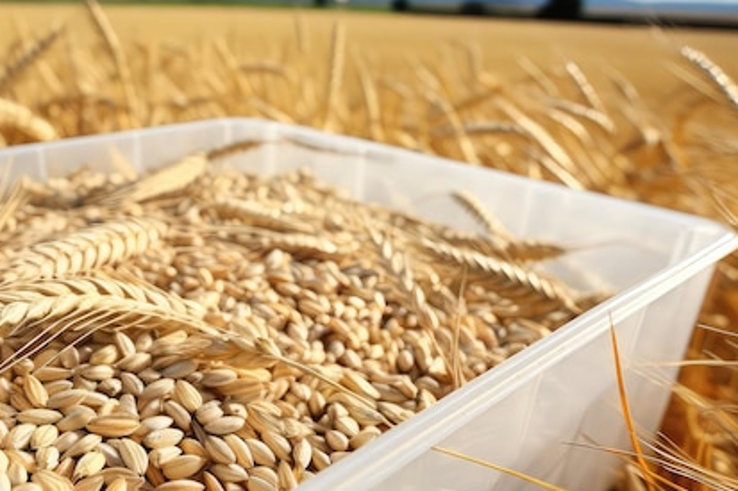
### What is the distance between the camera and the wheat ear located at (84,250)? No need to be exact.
34 centimeters

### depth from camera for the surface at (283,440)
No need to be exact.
28 centimeters

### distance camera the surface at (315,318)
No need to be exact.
37 centimeters

